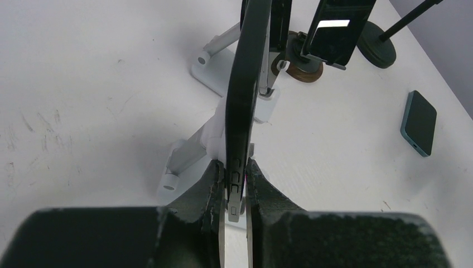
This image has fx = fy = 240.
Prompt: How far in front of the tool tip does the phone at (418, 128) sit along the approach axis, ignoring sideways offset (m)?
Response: 0.212

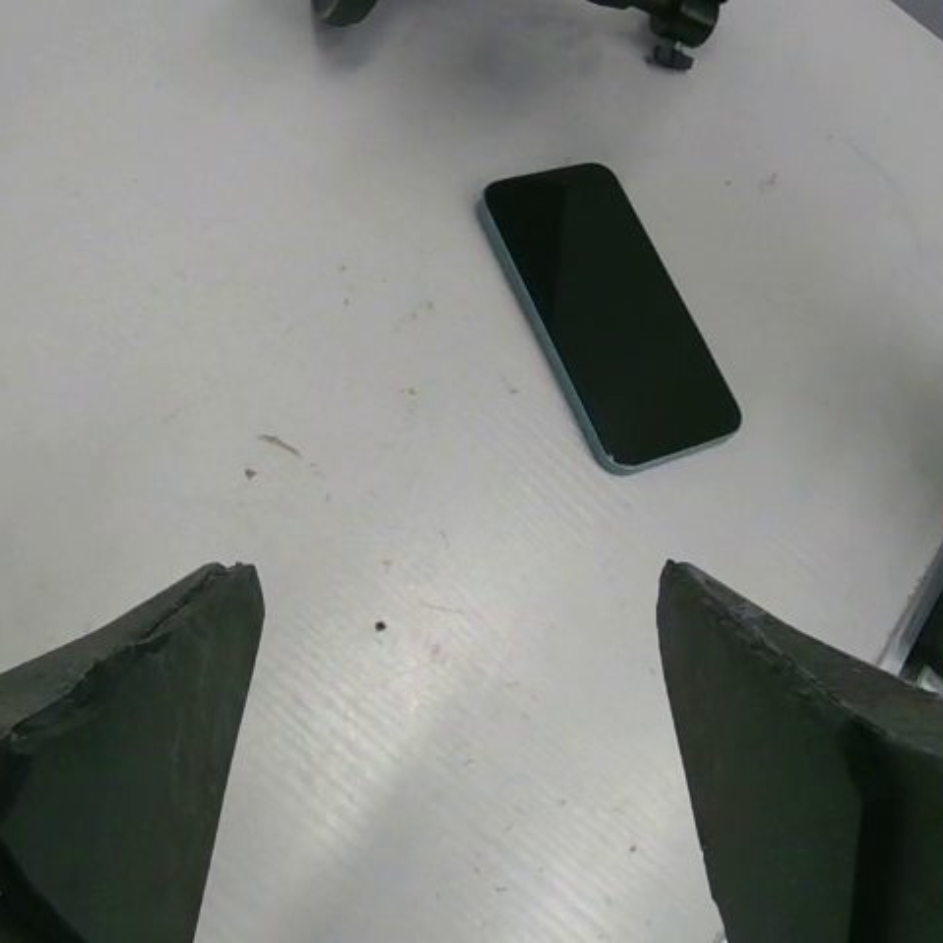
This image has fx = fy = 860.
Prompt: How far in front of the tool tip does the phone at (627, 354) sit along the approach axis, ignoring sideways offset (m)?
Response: 0.196

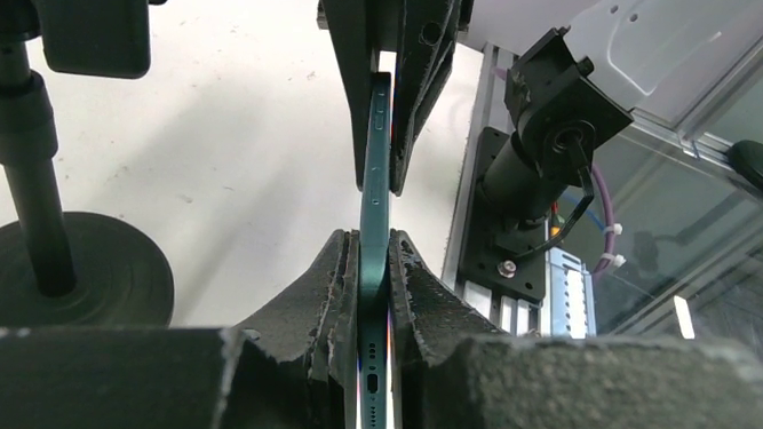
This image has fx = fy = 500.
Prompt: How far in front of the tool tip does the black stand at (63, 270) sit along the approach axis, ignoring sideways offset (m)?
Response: 0.040

